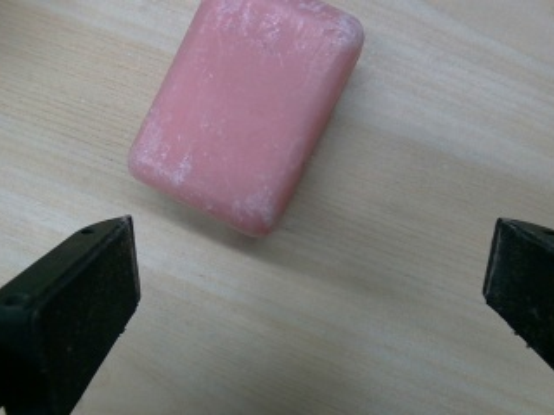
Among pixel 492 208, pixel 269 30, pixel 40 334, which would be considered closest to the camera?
pixel 40 334

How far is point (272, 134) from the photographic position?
115 millimetres

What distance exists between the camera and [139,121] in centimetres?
14.8

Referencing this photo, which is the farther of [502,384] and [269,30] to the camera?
[502,384]

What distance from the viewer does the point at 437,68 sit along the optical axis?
0.141 metres

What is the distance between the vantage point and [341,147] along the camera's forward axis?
14.3 centimetres

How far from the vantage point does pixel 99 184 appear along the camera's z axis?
149mm

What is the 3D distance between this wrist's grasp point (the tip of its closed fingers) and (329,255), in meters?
0.035

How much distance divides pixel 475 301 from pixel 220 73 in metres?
0.122

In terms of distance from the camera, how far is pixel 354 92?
0.143 m

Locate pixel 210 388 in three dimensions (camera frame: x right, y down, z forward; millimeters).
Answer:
(-26, 71, 147)

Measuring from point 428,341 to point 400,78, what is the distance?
10.0 centimetres

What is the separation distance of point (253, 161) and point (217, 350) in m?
0.078

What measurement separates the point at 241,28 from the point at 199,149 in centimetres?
3.9

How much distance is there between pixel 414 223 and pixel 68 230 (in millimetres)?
135

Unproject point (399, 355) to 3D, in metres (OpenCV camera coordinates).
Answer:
(0.046, 0.056, 0.142)

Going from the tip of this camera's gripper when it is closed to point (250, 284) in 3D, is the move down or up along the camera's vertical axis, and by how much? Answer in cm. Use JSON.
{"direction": "down", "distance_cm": 2.3}

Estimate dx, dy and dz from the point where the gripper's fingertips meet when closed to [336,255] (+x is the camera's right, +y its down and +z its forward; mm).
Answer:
(14, 12, 31)

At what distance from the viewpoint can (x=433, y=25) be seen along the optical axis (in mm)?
141

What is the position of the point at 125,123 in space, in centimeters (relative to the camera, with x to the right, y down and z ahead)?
(-6.0, -3.3, 14.8)

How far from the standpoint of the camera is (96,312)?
72 mm

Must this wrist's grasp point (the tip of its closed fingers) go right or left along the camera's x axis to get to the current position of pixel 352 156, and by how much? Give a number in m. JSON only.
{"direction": "right", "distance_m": 0.019}

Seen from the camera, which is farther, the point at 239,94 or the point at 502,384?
the point at 502,384

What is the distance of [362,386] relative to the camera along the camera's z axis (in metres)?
0.143

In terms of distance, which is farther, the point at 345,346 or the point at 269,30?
the point at 345,346

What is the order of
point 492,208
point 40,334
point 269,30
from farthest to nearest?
point 492,208, point 269,30, point 40,334

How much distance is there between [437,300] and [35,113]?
0.174 meters
